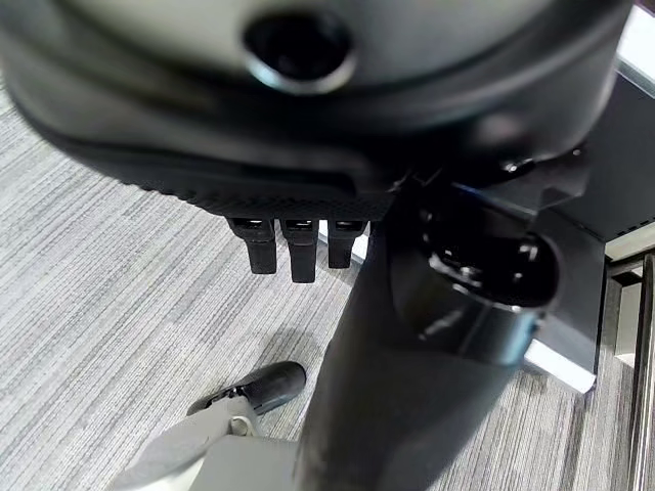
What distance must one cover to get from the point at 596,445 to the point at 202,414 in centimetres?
80.9

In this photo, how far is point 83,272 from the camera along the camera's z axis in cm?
53.0

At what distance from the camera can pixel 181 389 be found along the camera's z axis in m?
0.514

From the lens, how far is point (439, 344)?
0.071 metres

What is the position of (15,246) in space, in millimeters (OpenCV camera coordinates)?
(-549, -19, 515)

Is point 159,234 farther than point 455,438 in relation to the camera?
Yes

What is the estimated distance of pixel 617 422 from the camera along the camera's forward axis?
69.5 cm

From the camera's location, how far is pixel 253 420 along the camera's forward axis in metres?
0.310

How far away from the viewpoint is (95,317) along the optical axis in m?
0.516

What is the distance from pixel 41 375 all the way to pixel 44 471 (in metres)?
0.137

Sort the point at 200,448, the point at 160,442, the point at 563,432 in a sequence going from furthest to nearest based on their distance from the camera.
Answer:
1. the point at 563,432
2. the point at 160,442
3. the point at 200,448

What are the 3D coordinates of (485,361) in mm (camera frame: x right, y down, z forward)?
(32, 23, 69)

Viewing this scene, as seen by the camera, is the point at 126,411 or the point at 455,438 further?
the point at 126,411

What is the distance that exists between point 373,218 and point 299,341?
53.0 centimetres

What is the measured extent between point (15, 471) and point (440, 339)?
0.680 m

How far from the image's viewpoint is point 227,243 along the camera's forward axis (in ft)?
1.984

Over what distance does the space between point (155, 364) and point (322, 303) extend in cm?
30.3

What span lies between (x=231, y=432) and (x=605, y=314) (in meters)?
0.928

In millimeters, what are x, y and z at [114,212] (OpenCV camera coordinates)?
(-420, -83, 571)

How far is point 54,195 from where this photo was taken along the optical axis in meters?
0.553

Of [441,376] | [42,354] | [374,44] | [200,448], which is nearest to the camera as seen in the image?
[374,44]

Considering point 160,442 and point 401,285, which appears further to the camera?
point 160,442

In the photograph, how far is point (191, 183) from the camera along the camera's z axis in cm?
6.4
